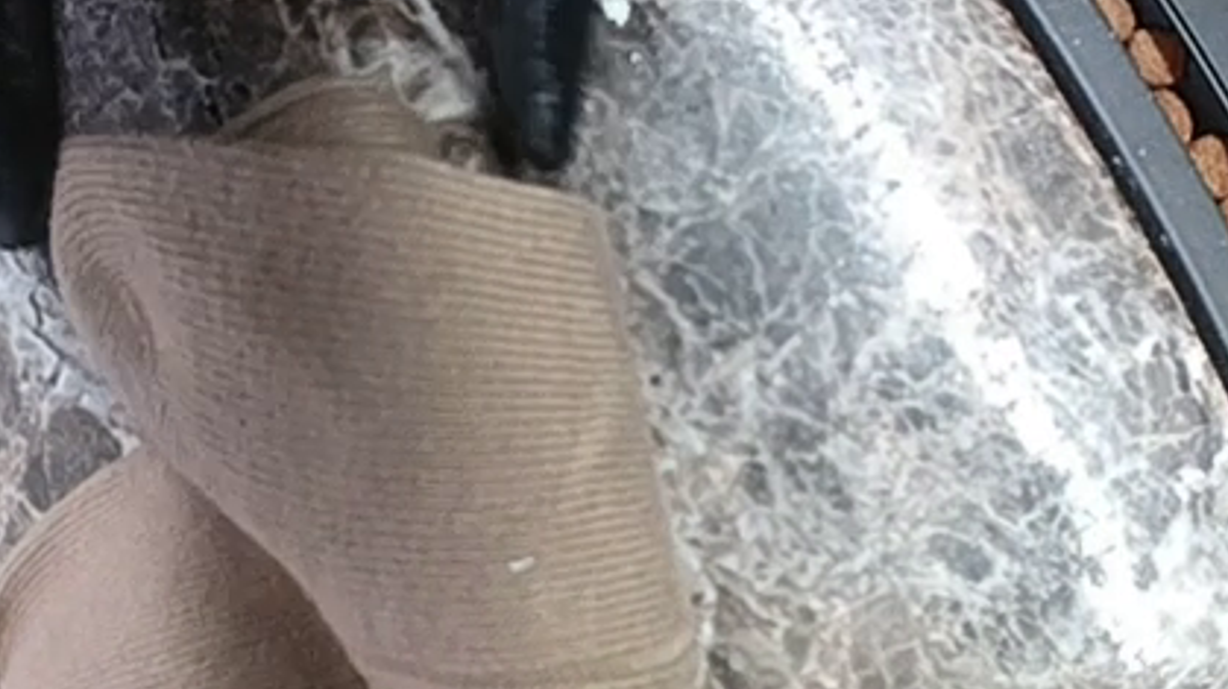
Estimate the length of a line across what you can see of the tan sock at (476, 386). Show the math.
Actual size: about 4.0 cm
Endpoints: (273, 553), (616, 273)
Apparent size = sqrt((616 - 273)^2 + (553 - 273)^2) = 443 px
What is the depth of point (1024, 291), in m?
0.106
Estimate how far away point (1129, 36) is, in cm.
11.3
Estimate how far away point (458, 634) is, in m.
0.078
